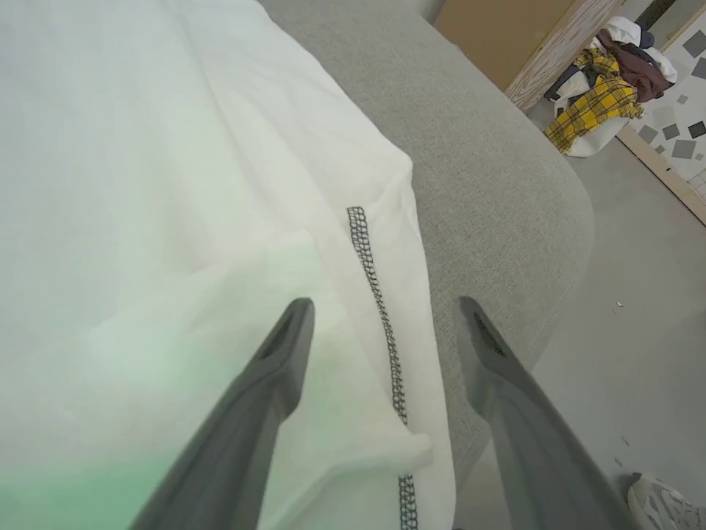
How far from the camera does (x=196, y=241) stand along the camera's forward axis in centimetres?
14.6

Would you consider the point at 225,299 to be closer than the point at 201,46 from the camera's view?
Yes

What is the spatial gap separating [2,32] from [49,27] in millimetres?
20

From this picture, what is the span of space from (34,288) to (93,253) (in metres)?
0.019

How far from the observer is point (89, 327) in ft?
0.392

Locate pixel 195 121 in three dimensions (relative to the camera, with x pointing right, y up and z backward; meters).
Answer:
(-0.073, 0.067, -0.176)

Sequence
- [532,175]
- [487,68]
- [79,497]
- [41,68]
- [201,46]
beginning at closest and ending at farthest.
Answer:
[79,497]
[41,68]
[201,46]
[532,175]
[487,68]

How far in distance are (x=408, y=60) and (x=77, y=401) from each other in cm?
35.0

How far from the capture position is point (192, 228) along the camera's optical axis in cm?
14.8

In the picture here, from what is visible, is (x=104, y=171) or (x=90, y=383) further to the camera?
(x=104, y=171)

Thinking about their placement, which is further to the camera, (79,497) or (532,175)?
(532,175)

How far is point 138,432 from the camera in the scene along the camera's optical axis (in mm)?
114

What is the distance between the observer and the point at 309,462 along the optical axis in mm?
129

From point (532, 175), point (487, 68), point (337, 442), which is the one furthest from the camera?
point (487, 68)

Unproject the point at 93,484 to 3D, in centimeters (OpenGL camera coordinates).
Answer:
(-7.0, -6.0, -10.5)

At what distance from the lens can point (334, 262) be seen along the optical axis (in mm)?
165

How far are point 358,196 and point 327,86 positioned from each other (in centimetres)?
9.5

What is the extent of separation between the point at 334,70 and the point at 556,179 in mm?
229

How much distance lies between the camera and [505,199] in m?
0.268

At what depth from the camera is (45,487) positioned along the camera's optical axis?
10.1 cm

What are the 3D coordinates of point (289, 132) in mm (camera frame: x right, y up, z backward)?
(-34, 72, -201)

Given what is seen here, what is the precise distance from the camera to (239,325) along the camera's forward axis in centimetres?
13.6

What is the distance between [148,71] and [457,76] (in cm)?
30.4
